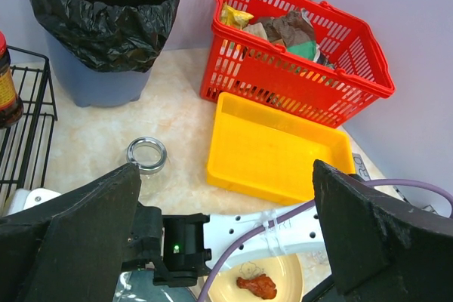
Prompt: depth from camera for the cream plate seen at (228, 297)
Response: 50.9 cm.

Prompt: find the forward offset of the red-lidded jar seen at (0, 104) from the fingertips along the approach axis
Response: About 18.5 cm.

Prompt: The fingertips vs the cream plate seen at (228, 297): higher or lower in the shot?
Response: Higher.

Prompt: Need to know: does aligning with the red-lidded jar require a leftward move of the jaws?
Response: Yes

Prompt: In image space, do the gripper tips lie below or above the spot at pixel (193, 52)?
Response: Below.

